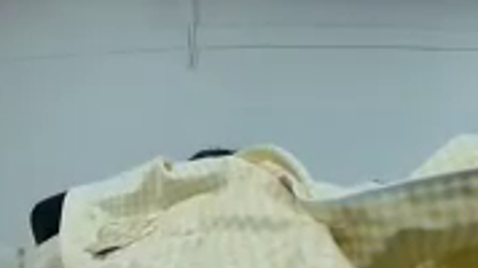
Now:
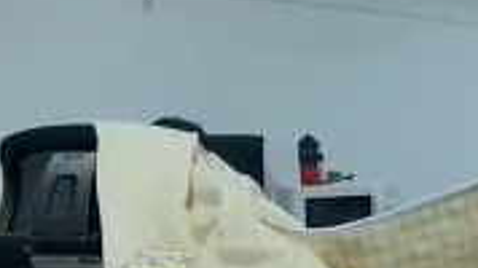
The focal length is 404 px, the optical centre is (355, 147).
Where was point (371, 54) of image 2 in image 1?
[425, 93]
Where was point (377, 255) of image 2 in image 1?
moved
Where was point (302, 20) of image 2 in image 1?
[350, 64]
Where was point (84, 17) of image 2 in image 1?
[128, 78]
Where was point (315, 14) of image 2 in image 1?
[363, 57]
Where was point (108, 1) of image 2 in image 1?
[152, 61]
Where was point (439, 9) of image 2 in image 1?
out of view
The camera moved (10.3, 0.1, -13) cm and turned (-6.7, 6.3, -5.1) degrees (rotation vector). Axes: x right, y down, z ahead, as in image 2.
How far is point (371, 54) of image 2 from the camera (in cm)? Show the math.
Same point in image 1: (425, 93)
Lens distortion: small
Without the rotation = (425, 93) rotated by (6.7, -6.3, 5.1) degrees = (388, 50)
Shift in x = 388 − 371 = 17 px
Pixels from centre = 388 − 355 = 33 px
Depth = (focal length × move right − pixels from centre × move ahead) / shift = (404 × 10.3 − 33 × (-13)) / 17 = (4161.2 − (-429)) / 17 = 4590.2 / 17 = 270.0 cm
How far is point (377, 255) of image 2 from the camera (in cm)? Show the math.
Same point in image 1: it moved, so can't triangulate
Depth by eye ≈ 14.1 cm
